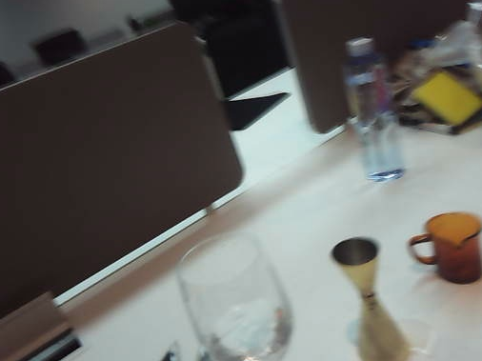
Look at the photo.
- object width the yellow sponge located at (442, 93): 4.1 inches.
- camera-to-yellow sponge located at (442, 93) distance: 31.9 inches.
